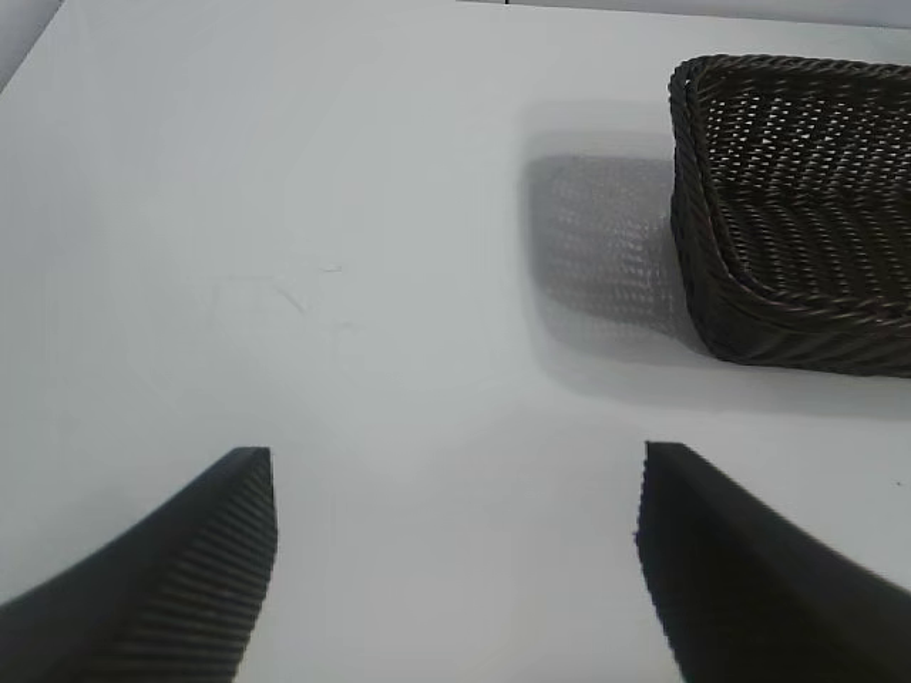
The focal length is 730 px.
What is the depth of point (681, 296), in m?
0.466
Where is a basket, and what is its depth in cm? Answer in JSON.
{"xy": [792, 202], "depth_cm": 52.0}
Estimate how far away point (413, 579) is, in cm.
34.6
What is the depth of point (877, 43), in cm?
66.6
